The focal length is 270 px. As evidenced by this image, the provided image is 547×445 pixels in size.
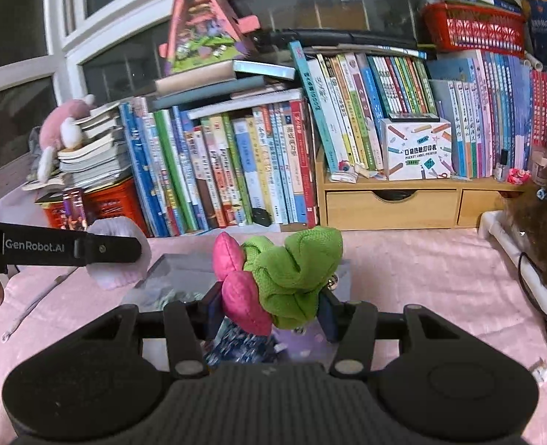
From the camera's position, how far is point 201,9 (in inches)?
15.92

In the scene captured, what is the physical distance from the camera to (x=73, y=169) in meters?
0.474

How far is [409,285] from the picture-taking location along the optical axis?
12.77 inches

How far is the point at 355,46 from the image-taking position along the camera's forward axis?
363 mm

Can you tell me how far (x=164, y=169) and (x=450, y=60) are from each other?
57.0 centimetres

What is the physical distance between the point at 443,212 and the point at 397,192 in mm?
90

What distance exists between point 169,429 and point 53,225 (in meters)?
0.833

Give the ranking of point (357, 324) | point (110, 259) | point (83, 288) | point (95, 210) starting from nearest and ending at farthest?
point (357, 324) → point (110, 259) → point (83, 288) → point (95, 210)

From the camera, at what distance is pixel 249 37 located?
42.6cm

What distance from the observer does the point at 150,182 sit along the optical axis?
1.625 ft

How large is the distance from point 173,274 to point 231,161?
22.3cm

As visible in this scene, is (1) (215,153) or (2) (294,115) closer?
(2) (294,115)

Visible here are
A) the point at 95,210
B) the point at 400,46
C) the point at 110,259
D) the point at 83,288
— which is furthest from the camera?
the point at 95,210

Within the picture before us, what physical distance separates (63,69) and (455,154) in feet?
3.481

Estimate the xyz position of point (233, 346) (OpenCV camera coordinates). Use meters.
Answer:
(-0.037, 0.115, 0.234)

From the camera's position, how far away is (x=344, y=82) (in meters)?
0.408

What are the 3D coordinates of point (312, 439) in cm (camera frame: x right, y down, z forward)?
(0.7, 3.7, 3.6)

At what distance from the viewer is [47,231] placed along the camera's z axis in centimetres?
9.6

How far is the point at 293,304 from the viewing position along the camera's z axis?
0.123 metres

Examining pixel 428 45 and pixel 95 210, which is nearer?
pixel 428 45

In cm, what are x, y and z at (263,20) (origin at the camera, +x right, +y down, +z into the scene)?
(-2.1, -46.8, 50.9)

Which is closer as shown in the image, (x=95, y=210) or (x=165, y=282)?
(x=165, y=282)

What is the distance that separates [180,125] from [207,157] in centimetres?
7.9
